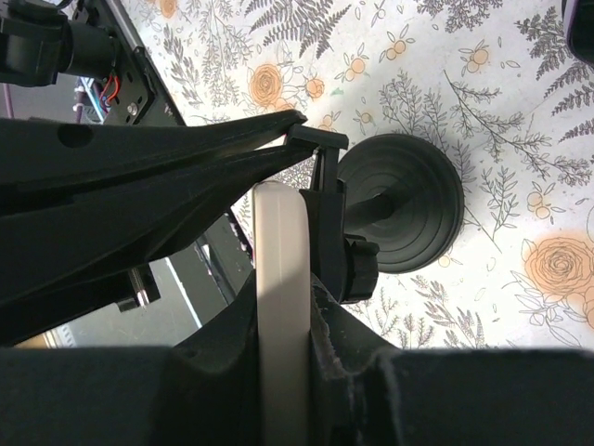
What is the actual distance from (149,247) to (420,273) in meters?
0.238

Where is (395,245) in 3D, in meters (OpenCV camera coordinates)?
(0.078, 0.018, 0.317)

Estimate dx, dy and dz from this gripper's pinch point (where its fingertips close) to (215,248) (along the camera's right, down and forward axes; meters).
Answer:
(-0.090, 0.009, 0.309)

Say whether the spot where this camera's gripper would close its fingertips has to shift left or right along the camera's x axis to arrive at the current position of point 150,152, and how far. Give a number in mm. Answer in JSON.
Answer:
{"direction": "left", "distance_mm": 44}

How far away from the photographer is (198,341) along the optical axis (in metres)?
0.081

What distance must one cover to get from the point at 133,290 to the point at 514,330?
263mm

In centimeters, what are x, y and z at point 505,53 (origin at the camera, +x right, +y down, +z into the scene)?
(14.0, -11.4, 27.1)

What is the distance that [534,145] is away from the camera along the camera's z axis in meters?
0.268

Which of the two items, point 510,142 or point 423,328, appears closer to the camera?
point 510,142

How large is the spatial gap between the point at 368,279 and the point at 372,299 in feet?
0.528

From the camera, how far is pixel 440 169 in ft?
0.972

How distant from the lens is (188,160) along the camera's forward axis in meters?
0.134

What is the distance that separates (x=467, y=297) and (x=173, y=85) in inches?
15.11

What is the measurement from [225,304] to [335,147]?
0.345 metres

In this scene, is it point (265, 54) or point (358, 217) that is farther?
point (265, 54)

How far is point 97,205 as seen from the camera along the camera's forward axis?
0.117 meters

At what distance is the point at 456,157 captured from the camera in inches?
11.73

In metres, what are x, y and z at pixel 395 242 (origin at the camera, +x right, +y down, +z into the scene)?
(0.077, 0.015, 0.316)

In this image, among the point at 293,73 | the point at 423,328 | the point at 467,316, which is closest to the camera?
the point at 467,316

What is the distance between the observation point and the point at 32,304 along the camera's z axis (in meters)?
0.114

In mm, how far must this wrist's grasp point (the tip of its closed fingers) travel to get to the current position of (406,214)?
184

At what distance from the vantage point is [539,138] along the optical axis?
0.873 ft

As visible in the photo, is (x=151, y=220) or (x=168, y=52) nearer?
(x=151, y=220)

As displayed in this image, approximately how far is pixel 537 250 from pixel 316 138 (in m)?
0.209

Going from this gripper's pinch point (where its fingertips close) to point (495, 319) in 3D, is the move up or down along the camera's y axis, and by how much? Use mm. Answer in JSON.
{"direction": "down", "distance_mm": 51}

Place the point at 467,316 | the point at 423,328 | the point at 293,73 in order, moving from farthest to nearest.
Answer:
the point at 293,73 > the point at 423,328 > the point at 467,316

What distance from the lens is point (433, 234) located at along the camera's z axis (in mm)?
302
